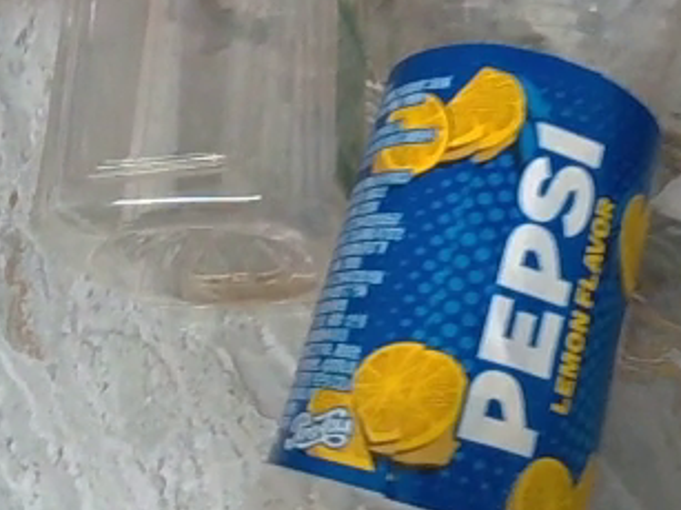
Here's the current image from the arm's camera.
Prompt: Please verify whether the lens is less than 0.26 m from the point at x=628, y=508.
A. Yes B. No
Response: A. Yes

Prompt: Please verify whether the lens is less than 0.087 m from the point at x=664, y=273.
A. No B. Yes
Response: A. No

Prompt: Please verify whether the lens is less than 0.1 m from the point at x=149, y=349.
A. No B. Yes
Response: A. No

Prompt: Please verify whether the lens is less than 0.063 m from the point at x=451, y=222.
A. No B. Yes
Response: A. No

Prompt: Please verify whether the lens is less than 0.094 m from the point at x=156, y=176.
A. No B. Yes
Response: A. No

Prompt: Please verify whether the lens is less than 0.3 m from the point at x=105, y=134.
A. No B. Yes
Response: B. Yes

